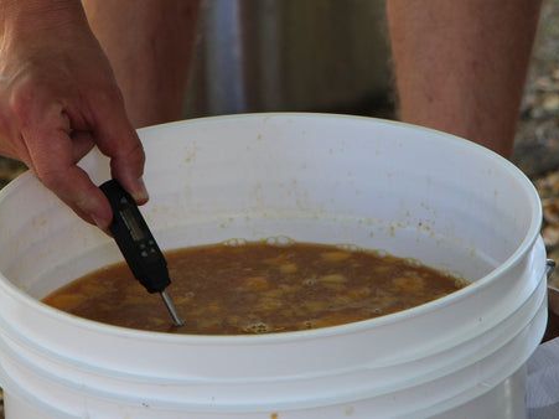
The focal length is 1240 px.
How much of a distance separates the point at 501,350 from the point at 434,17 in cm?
68

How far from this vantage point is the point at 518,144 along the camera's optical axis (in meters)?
2.58

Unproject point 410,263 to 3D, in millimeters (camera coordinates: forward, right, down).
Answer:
(1333, 140, 58)

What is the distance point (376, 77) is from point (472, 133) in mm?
1207

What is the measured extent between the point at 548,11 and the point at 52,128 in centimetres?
233

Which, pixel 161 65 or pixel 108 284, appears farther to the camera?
pixel 161 65

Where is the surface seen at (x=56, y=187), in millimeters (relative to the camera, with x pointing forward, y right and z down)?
(1180, -212, -21)

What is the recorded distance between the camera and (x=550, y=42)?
3.13m

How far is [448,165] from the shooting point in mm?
1284

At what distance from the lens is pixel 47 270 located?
130 centimetres

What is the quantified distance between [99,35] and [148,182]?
35 cm

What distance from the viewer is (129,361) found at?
0.92 m

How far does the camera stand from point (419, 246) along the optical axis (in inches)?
54.1

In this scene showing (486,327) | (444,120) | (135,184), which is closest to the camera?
(486,327)

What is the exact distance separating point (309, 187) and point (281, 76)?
126 centimetres

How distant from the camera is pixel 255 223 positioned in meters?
1.42

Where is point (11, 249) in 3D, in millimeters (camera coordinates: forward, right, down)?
(1205, -260, 39)

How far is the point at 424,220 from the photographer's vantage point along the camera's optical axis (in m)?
1.36

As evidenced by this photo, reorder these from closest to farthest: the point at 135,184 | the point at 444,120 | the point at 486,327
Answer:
the point at 486,327
the point at 135,184
the point at 444,120

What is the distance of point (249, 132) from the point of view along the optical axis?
4.47 ft

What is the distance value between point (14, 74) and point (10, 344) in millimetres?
321
